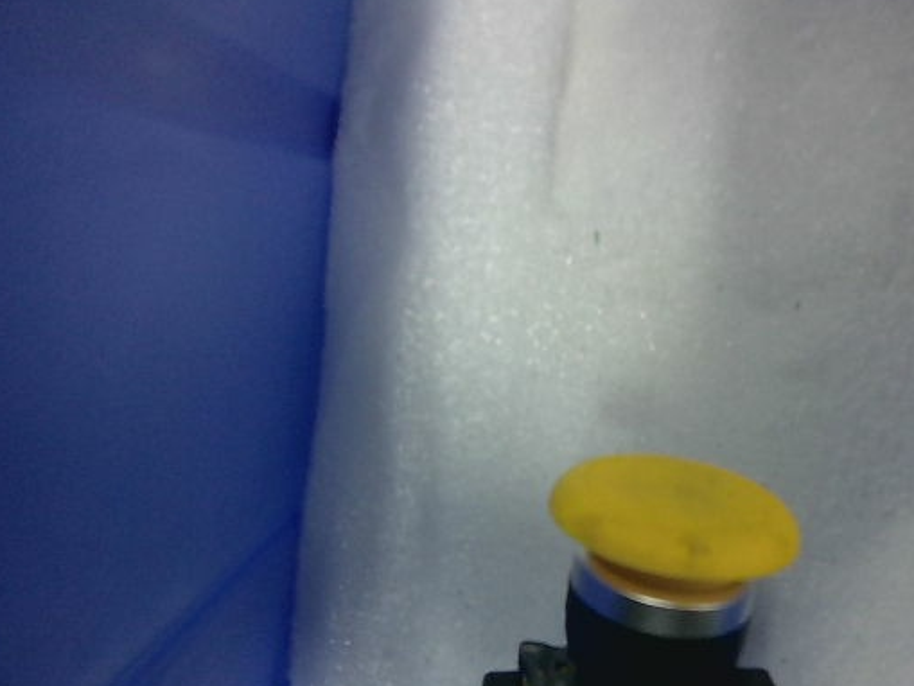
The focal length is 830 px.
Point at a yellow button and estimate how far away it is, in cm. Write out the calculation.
Location: (676, 519)
Opposite edges: (552, 495), (797, 544)
Size in pixels = √((797 − 552)² + (544 − 495)²) = 250 px
Actual size ≈ 4.5 cm
Distance = focal length × actual size / size in pixels = 830 × 4.5 / 250 = 14.9 cm
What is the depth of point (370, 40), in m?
0.15
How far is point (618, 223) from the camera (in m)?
0.16
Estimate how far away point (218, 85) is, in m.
0.11
